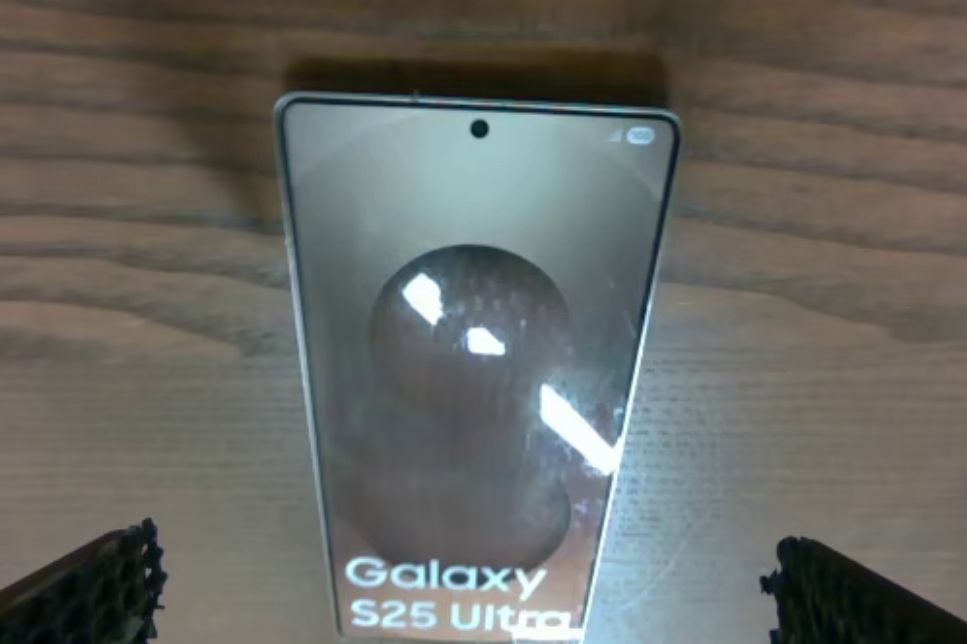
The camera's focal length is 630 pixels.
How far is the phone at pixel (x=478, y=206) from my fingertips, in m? ~0.070m
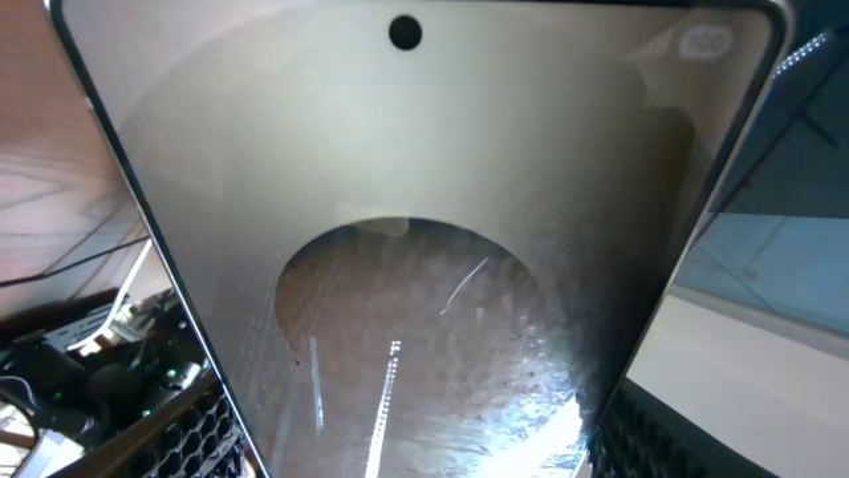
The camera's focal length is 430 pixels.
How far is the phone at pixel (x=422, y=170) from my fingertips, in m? ~0.054m
